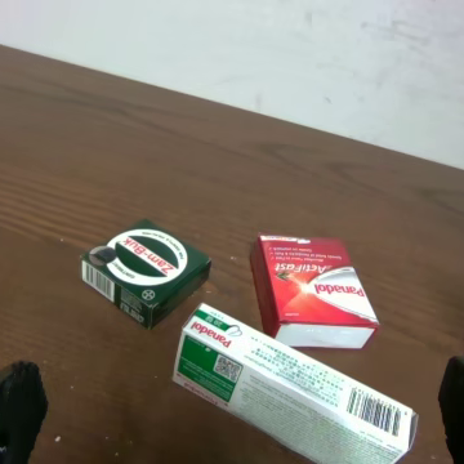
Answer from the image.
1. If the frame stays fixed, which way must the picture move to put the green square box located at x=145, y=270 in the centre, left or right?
right
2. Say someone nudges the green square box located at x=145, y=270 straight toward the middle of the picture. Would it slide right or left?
right
